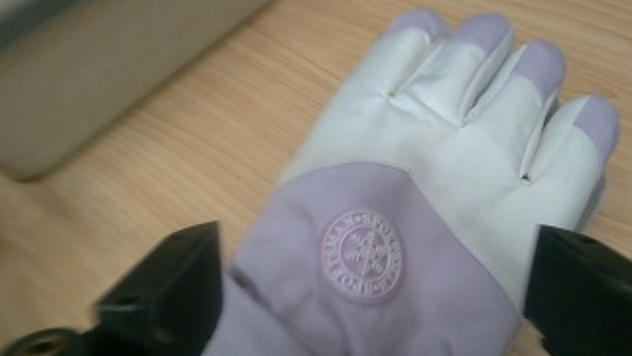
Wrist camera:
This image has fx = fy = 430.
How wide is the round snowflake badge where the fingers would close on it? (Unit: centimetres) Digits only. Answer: 2.4
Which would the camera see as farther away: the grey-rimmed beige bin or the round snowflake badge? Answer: grey-rimmed beige bin
